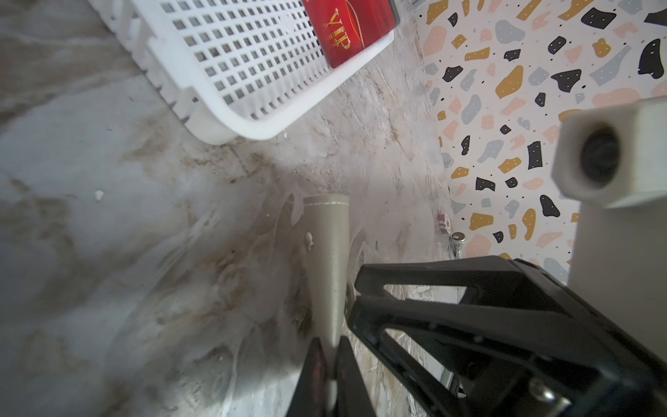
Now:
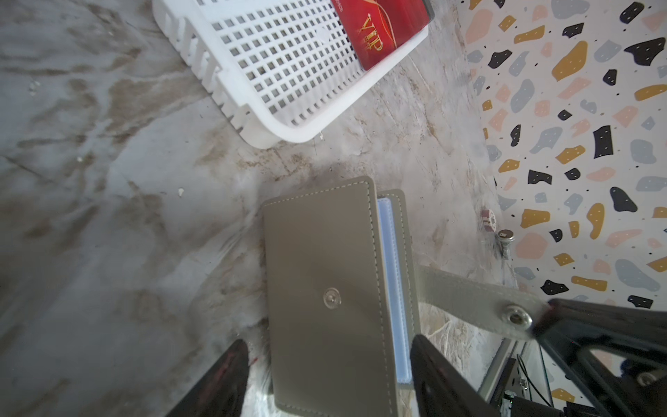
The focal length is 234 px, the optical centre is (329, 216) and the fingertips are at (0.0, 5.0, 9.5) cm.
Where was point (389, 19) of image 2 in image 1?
[357, 17]
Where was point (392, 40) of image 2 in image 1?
[359, 40]
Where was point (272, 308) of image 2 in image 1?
[226, 334]
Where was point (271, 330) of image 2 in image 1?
[224, 361]
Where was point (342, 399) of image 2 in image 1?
out of view
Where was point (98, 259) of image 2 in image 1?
out of view
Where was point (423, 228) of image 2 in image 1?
[388, 233]
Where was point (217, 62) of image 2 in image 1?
[151, 29]
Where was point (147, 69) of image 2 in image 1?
[48, 28]
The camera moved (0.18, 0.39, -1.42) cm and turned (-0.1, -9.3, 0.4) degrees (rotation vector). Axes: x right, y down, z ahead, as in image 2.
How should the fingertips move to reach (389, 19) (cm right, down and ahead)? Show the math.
Match in image 1: (357, 17)
Lens distortion: small
With the camera's turn undone = (357, 17) rotated by (0.1, 9.3, -0.4) degrees = (395, 9)
Disparity in y = 9 - 19 = -10 px
Pixels from centre = 9 - 216 = -207 px
Depth = (focal length · move down - pixels from centre · move ahead) / disparity = (234 · 0.39 - (-207) · (-1.42)) / (-10) = (91.26 - 293.94) / (-10) = -202.68 / (-10) = 20.3 cm
Right of the camera ≈ 5.2 cm
Down from the camera ≈ -16.1 cm
Offset = (right, down, depth) - fingertips = (5.2, -16.1, 20.3) - (0.0, 5.0, 9.5) = (5.2, -21.1, 10.8) cm
Between the fingers? no
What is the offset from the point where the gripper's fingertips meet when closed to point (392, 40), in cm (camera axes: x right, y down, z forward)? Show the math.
Match in image 1: (359, 40)
Lens distortion: small
With the camera's turn undone = (359, 40) rotated by (0.1, 9.3, -0.4) degrees = (398, 33)
Disparity in y = 33 - 40 = -7 px, too small to triangulate
Depth ≈ 21.7 cm
Right of the camera ≈ 5.8 cm
Down from the camera ≈ -15.3 cm
Offset = (right, down, depth) - fingertips = (5.8, -15.3, 21.7) - (0.0, 5.0, 9.5) = (5.8, -20.3, 12.2) cm
Between the fingers? no
